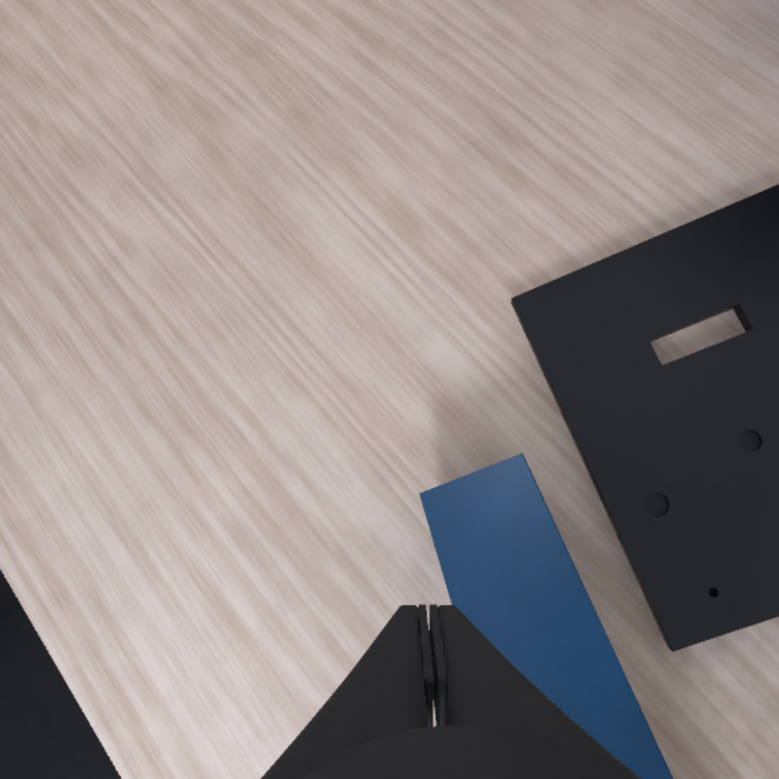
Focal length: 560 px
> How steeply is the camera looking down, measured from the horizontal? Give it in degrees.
75°
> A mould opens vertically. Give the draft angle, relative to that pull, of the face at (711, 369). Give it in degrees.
90°
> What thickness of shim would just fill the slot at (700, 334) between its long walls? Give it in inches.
0.6 inches
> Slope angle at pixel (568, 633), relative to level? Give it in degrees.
28°
